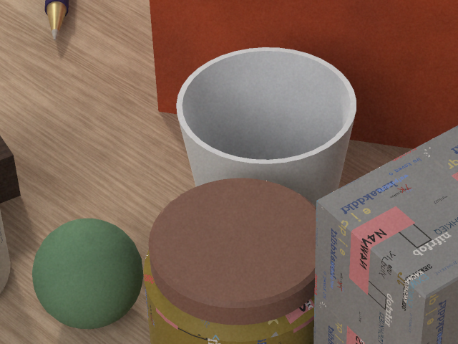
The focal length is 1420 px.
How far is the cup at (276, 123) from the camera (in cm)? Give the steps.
Physical size ≈ 8.9 cm
Endpoints: (176, 106), (349, 136)
Apparent size = sqrt((349 - 176)^2 + (136 - 106)^2) = 176 px
Distance = focal length * physical size / apparent size = 1420 * 8.9 / 176 = 71.8 cm
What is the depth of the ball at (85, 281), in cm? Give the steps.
Physical size ≈ 5.5 cm
Endpoints: (74, 326), (101, 220)
Apparent size = sqrt((101 - 74)^2 + (326 - 220)^2) = 109 px
Distance = focal length * physical size / apparent size = 1420 * 5.5 / 109 = 71.7 cm
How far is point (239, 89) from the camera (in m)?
0.759
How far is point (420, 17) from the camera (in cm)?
76.9
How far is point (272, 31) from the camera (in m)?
0.801
